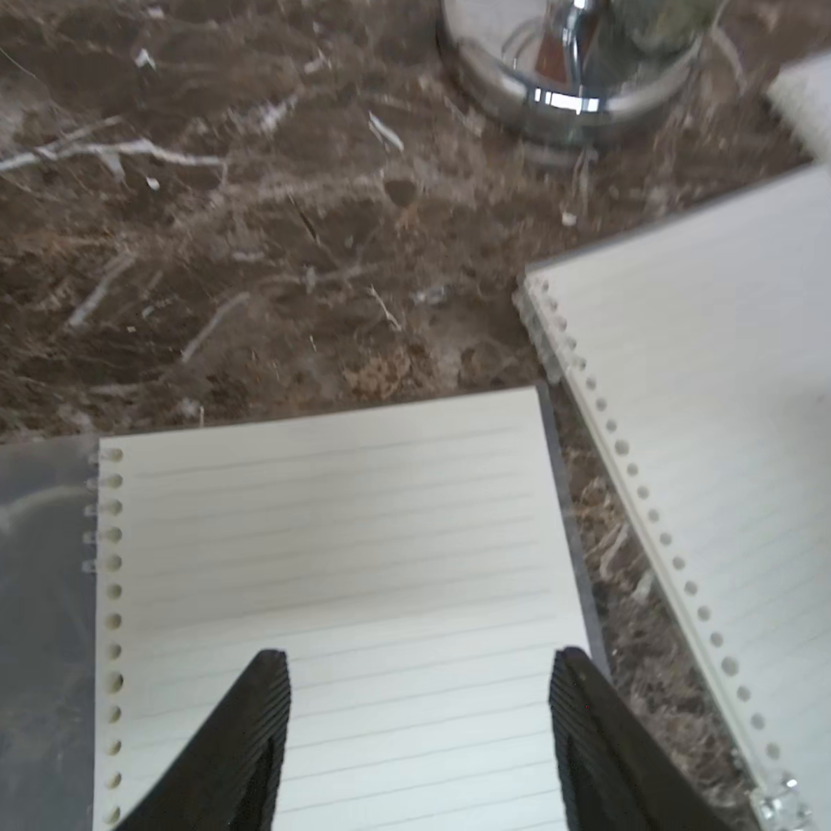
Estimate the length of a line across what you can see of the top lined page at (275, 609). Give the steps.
True span ≈ 18.7 cm
Edge pixels: (98, 609), (581, 609)
Apparent span = 581 - 98 = 483 px
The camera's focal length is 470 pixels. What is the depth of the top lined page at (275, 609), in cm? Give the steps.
Depth = focal length · true span / apparent span = 470 · 18.7 / 483 = 18.2 cm
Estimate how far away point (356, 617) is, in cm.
18.2
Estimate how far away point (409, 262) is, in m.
0.226
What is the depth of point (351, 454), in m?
0.200
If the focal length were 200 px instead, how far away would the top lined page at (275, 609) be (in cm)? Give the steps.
Depth = focal length · true span / apparent span = 200 · 18.7 / 483 = 7.7 cm
